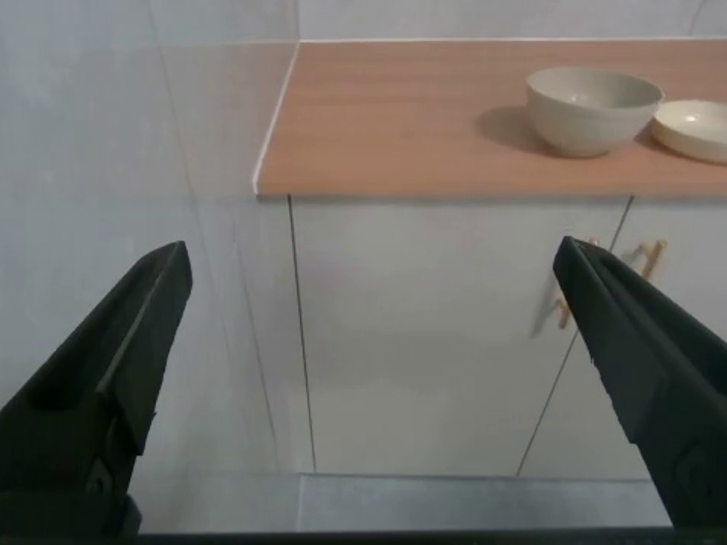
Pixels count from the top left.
Query: Would you say the point at (723, 23) is behind the point at (526, 353), depth-wise, from the camera's view? Yes or no?
Result: yes
Query: the depth at the point at (688, 34)? (in centimetres)
Result: 99.6 centimeters
Query: Figure out the depth difference between the point at (670, 286) and the closer point at (184, 479)
(in centimetres)
Result: 33.9 centimeters
Query: Depth to the point at (321, 159), please. (in centimetres)
Result: 54.3 centimeters
Query: need distance the point at (670, 286) to the point at (184, 479)
(in centimetres)
Result: 63.1 centimeters
Query: In the actual world, the point at (526, 353) is how far from the point at (723, 23)? (in centimetres)
Result: 80.2 centimeters
Query: Give the depth of the point at (636, 118) relative to the camera. (in centimetres)
Result: 53.3 centimeters
